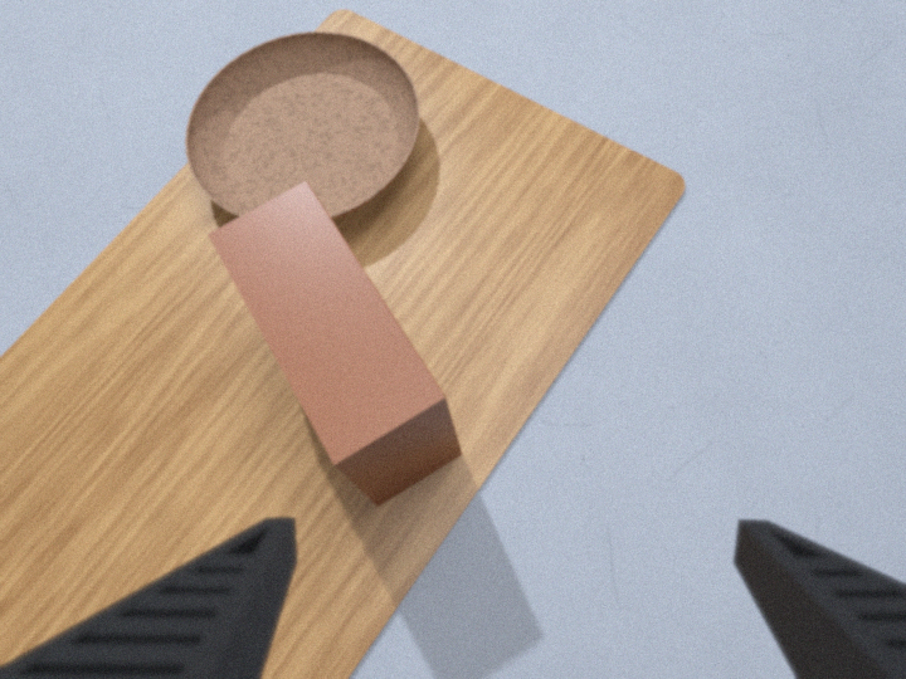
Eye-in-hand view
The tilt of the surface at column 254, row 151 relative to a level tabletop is 0°.
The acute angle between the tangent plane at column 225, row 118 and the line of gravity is 49°.
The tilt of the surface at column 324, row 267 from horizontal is 0°.
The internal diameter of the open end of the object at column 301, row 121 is 116 mm.
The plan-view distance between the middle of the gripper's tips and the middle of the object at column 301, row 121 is 243 mm.
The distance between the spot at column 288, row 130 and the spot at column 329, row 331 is 173 mm.
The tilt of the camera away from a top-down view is 23°.
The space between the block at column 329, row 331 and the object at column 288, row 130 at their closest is 21 mm.
